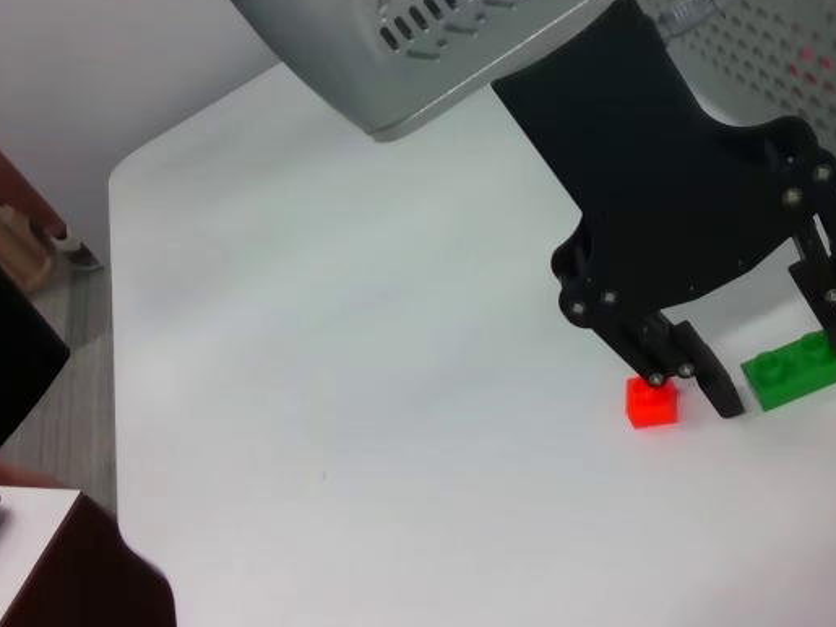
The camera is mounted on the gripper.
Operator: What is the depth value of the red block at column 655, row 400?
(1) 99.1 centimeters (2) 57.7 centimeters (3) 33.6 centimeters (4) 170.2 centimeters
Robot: 3
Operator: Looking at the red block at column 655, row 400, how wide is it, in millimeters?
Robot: 17 millimeters
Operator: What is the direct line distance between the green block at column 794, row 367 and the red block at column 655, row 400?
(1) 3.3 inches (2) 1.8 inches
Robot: 2
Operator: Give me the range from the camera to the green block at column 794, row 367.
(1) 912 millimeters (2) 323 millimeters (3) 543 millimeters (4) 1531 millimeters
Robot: 2
